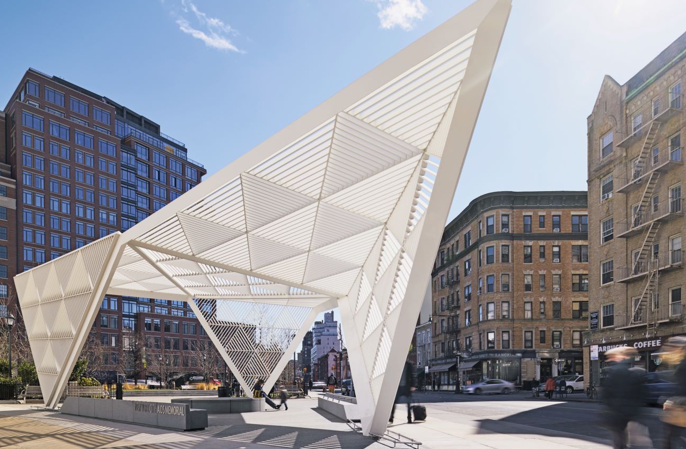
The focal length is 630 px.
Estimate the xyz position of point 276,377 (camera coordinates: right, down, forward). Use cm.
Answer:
(-387, 909, 3810)

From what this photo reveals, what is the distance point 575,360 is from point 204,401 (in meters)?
46.0

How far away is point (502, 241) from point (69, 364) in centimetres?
4781

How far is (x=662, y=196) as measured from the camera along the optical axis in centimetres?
3696

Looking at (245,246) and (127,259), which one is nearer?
(245,246)

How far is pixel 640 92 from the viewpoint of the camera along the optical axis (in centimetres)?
4013

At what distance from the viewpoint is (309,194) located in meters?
17.4

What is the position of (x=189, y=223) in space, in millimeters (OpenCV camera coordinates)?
(-4860, -61, 20399)

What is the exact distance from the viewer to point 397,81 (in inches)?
447

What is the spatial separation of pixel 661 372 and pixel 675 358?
90.0 feet

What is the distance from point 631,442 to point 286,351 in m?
25.9

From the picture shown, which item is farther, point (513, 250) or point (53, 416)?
point (513, 250)

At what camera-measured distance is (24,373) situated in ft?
120

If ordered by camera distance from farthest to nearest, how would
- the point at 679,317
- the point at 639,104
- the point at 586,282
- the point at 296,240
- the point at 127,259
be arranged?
the point at 586,282 → the point at 639,104 → the point at 679,317 → the point at 127,259 → the point at 296,240

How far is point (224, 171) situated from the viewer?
15.5m

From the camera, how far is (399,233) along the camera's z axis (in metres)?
17.7

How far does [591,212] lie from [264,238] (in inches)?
1295

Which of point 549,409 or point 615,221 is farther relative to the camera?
point 615,221

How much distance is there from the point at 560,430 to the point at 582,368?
49.2m

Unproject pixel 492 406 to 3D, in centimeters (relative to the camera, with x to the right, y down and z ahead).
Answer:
(754, 916, 3140)

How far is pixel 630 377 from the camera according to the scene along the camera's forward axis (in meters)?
8.49

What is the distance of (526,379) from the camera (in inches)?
2432

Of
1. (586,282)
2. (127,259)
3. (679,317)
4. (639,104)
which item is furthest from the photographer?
(586,282)
